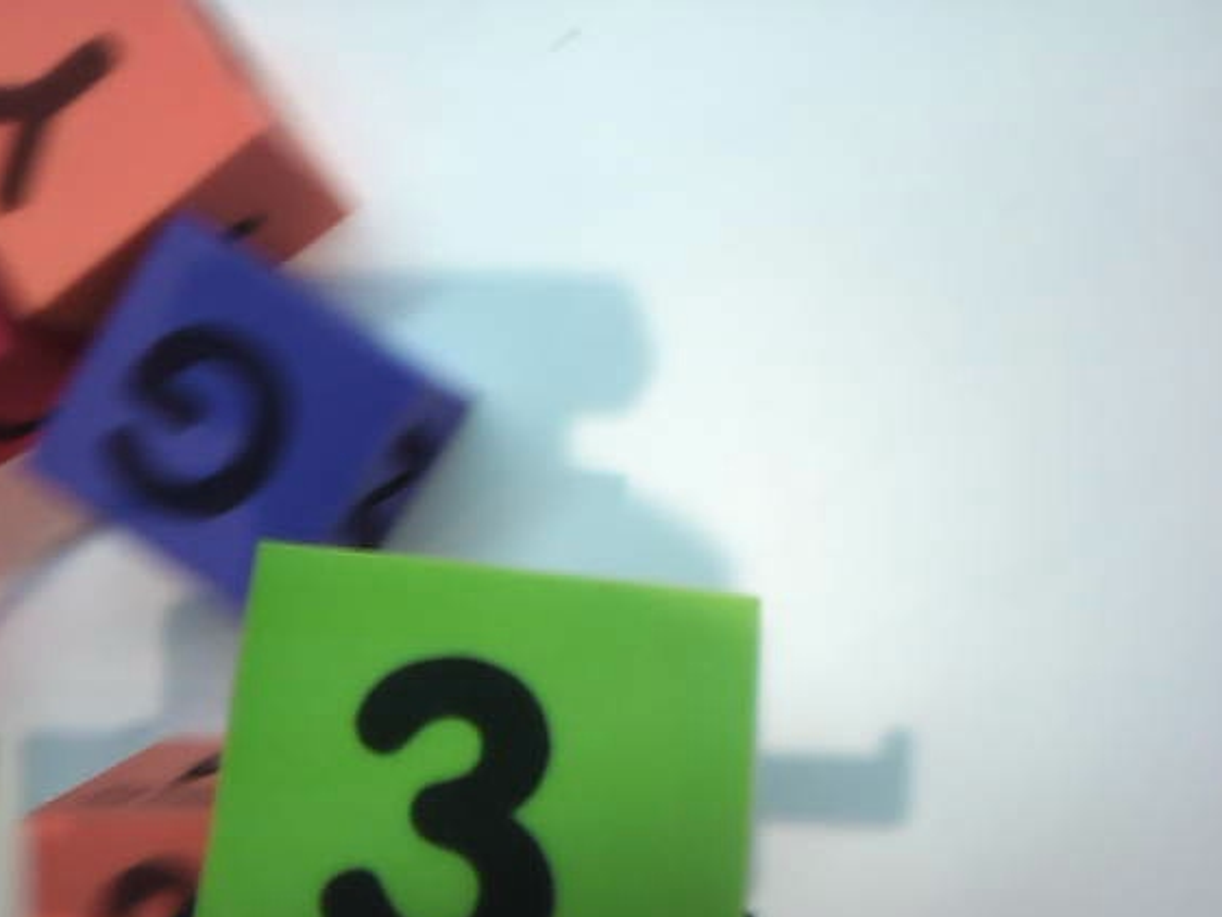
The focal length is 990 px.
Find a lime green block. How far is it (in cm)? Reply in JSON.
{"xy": [482, 828], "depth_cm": 8.8}
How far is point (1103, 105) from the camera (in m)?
0.196
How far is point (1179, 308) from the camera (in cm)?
19.7
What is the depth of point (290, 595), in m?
0.093
